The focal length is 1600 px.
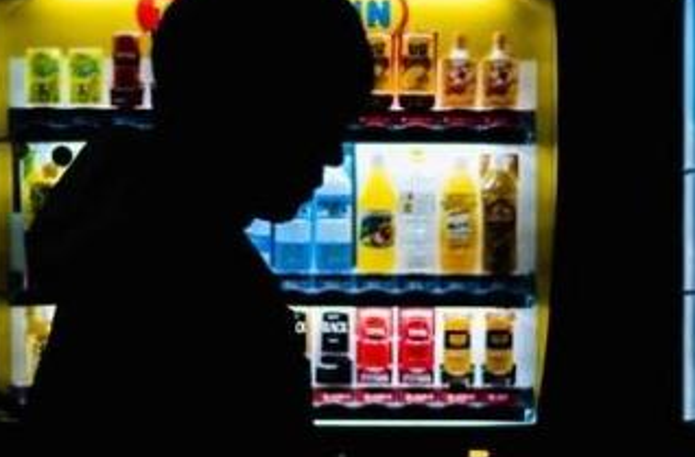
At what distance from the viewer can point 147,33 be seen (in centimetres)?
359

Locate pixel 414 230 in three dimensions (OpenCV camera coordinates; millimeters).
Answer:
(152, 5, 3661)

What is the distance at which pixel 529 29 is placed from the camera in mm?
3630

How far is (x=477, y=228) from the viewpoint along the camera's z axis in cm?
364

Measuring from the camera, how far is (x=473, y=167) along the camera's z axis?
3.72m

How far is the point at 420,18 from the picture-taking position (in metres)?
3.63

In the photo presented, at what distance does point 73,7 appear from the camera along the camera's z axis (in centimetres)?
364

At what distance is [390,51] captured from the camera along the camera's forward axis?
358cm

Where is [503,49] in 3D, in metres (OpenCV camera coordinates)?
(0.35, -0.40, 3.62)

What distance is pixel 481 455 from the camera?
10.5 feet

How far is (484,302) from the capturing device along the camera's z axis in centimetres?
338
